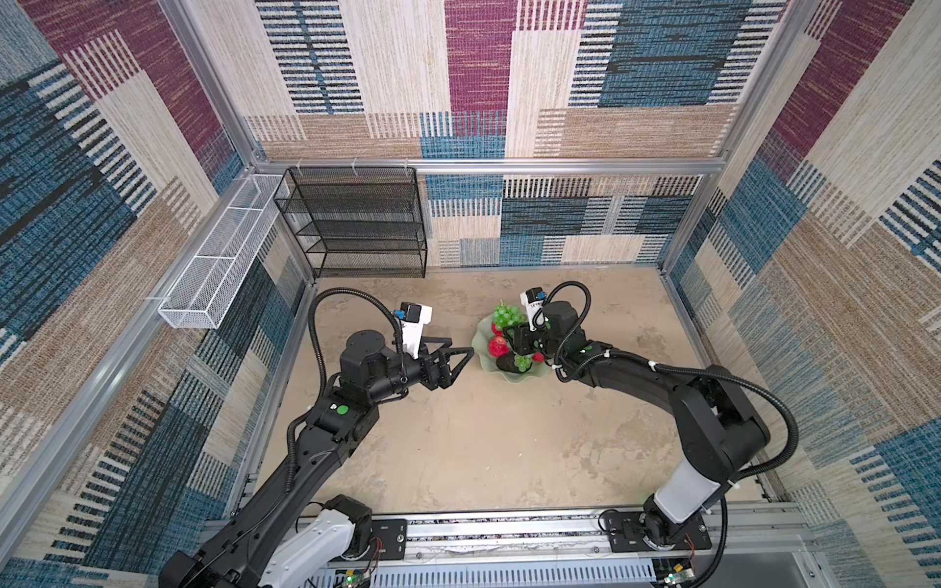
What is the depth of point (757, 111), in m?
0.85
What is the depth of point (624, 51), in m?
0.78
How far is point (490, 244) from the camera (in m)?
1.20
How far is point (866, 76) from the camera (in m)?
0.62
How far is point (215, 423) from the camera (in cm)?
81.4
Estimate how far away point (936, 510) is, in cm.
54.6
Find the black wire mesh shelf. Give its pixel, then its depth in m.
(343, 221), 1.125 m
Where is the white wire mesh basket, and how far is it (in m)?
(200, 297), 0.715 m
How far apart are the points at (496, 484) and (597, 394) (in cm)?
34.4
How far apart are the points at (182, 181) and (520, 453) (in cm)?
91.2
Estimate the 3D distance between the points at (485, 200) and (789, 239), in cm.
71.9
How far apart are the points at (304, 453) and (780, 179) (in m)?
1.04
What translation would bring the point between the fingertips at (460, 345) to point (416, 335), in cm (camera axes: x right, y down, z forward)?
-7.2, -2.5, -8.0
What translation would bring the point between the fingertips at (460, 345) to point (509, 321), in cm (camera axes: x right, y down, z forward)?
10.9, -3.8, 18.3
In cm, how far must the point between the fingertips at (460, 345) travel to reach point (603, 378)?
26.2
